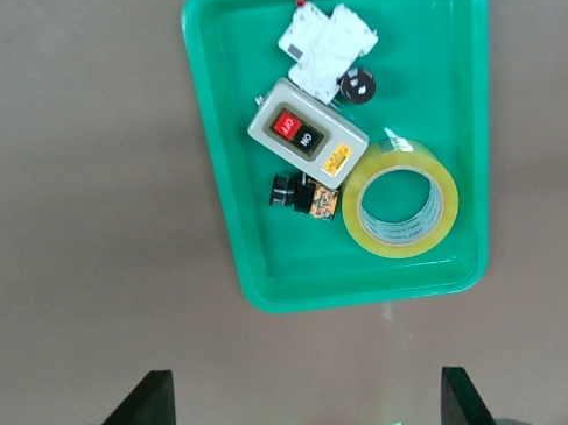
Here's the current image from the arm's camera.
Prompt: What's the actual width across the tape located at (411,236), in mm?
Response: 110

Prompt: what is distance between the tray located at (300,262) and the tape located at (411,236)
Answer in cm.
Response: 12.9

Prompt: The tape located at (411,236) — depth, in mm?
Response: 451

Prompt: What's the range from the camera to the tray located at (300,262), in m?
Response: 0.502

